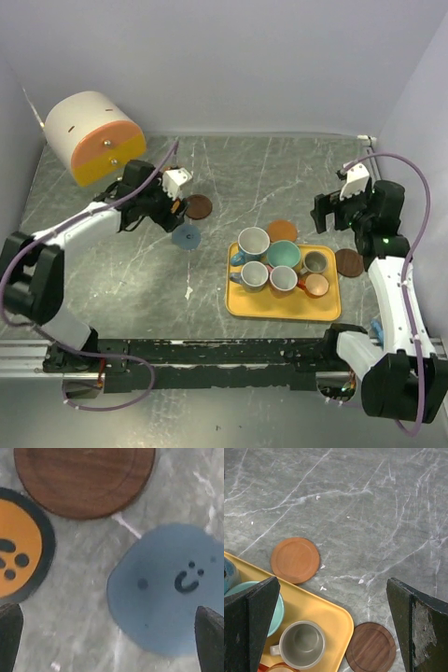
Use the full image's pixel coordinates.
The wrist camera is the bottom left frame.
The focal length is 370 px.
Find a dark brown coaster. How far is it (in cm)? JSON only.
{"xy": [84, 448], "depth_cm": 23.3}
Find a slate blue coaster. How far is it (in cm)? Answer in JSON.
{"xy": [178, 589], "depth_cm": 23.7}
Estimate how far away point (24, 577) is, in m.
0.241
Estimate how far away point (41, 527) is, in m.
0.240
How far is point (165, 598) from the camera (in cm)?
23.7
